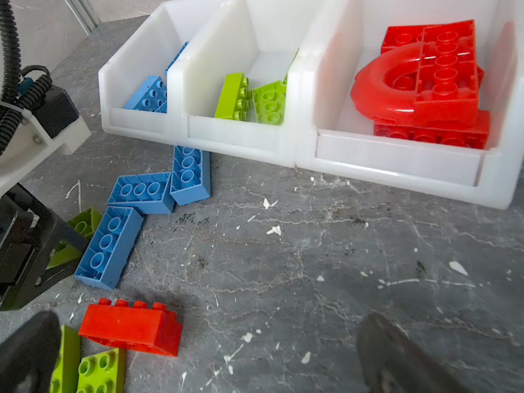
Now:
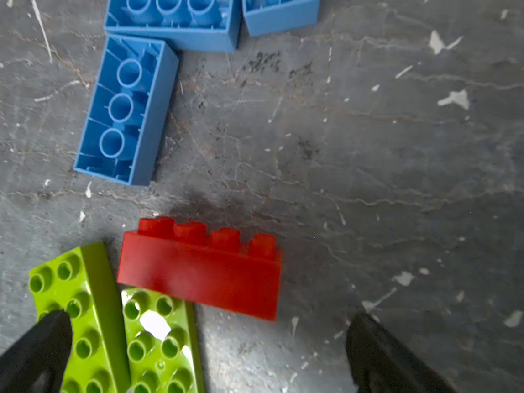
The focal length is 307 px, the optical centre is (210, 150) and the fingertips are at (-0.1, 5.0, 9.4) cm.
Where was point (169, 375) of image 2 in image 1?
out of view
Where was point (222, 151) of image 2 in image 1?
[158, 267]
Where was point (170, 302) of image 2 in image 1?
[108, 359]
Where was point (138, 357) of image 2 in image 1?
out of view
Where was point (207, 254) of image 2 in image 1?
[127, 310]
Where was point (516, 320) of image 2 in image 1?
[307, 358]
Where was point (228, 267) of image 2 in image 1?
[136, 316]
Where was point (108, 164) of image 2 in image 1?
[92, 271]
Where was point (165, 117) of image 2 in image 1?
[130, 249]
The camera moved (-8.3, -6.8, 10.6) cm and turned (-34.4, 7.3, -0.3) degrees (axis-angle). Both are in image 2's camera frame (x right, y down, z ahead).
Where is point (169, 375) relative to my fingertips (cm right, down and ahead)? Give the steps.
Same point in image 1: out of view, so can't triangulate
Estimated depth ≈ 13.5 cm
Right of the camera ≈ -1.8 cm
Down from the camera ≈ 9.3 cm
Offset = (right, down, depth) − fingertips = (-1.8, 9.3, 13.5) − (-0.1, 5.0, 9.4) = (-1.7, 4.3, 4.1) cm
Would the fingertips close on that exact spot? no
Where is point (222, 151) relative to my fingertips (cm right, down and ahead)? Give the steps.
Same point in image 1: (158, 267)
Lens distortion: small
Without the rotation = (158, 267) rotated by (34.4, -7.3, 0.3) degrees = (118, 76)
Parallax in x = 118 − 222 = -104 px
Pixels from centre = 118 − 210 = -92 px
Depth = (focal length × move right − pixels from centre × move ahead) ÷ parallax = (307 × (-8.3) − (-92) × 10.6) ÷ (-104) = (-2548.1 − (-975.2)) ÷ (-104) = -1572.9 ÷ (-104) = 15.1 cm
Right of the camera = (x − centre x) × depth ÷ focal length = (222 − 210) × 15.1 ÷ 307 = 0.6 cm
Down from the camera = (y − centre y) × depth ÷ focal length = (151 − 150) × 15.1 ÷ 307 = 0.0 cm
Offset = (right, down, depth) − fingertips = (0.6, 0.0, 15.1) − (-0.1, 5.0, 9.4) = (0.7, -5.0, 5.7) cm
Would the fingertips close on that exact spot? no
